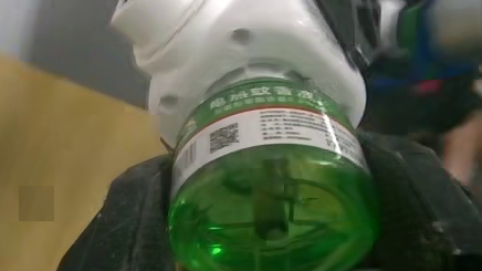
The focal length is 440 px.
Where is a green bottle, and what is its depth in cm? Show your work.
Location: (303, 231)
Edge pixels: (173, 185), (373, 185)
Span in pixels = 373 - 173 = 200 px
True span ≈ 3.7 cm
Distance from the camera = focal length · true span / span in pixels = 440 · 3.7 / 200 = 8.1 cm
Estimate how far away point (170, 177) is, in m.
0.090
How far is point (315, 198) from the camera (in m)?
0.081
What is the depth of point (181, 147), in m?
0.092
